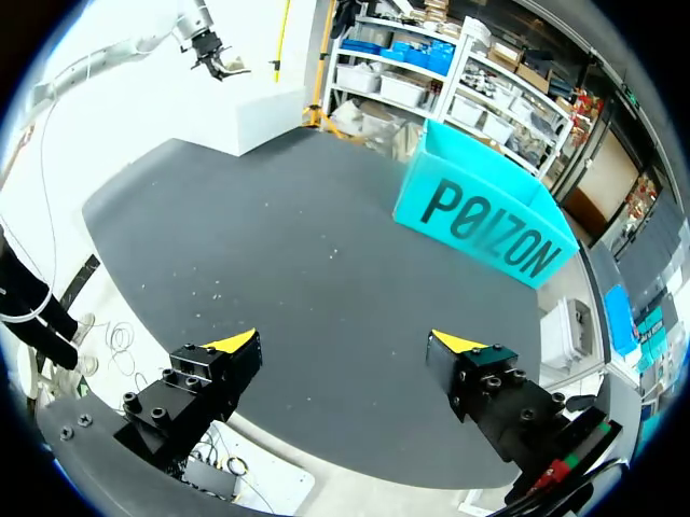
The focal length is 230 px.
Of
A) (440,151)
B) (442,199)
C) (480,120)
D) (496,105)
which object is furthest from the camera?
(480,120)

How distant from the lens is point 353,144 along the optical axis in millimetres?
627

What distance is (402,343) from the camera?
0.285 m

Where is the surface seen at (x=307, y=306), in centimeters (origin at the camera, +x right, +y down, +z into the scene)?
(-5.2, 6.7, 29.5)

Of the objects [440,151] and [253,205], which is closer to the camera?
[253,205]

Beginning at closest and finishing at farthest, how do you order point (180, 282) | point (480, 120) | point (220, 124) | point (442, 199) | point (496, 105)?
point (180, 282) < point (442, 199) < point (220, 124) < point (496, 105) < point (480, 120)

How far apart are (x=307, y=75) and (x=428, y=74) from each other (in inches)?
45.87

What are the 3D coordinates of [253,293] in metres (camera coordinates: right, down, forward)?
(-0.126, 0.051, 0.290)

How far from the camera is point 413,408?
0.230 metres

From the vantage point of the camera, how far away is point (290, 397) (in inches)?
8.60

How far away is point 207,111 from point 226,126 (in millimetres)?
90

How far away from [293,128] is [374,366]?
0.704 meters

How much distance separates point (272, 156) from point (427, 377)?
567mm

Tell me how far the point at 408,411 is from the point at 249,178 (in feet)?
1.679

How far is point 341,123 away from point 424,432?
2679 mm

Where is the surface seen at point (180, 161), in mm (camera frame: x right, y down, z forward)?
(-453, -261, 460)

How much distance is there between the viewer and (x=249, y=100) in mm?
415

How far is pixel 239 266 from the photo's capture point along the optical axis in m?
0.311

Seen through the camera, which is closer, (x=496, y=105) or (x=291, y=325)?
(x=291, y=325)

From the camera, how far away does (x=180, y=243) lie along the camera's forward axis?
0.311m

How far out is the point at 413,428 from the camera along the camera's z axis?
21.4cm

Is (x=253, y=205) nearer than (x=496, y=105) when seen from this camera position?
Yes

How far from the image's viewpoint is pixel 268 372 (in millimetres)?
232
